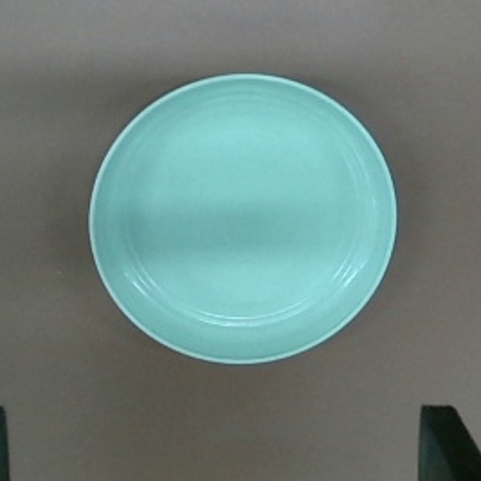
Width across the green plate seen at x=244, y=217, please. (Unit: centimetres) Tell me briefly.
The span of the green plate seen at x=244, y=217 from edge to edge is 19.7cm.

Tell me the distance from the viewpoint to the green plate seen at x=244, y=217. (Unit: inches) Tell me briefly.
From where the picture was taken, the green plate seen at x=244, y=217 is about 18.6in away.

